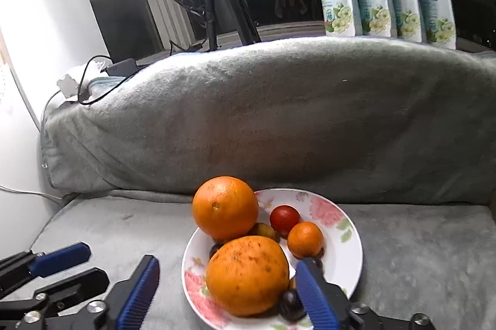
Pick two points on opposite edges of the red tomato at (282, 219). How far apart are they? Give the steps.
Actual span ≈ 3.1 cm
Opposite edges: (274, 229), (293, 207)
Span in pixels = √((293 - 274)² + (229 - 207)²) = 29 px
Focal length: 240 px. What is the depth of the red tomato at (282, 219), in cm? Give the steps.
Depth = focal length × actual span / span in pixels = 240 × 3.1 / 29 = 25.7 cm
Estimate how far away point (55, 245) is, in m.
0.369
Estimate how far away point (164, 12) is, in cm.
75.3
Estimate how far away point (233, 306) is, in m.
0.175
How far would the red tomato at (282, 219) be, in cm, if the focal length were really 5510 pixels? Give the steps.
Depth = focal length × actual span / span in pixels = 5510 × 3.1 / 29 = 589.0 cm
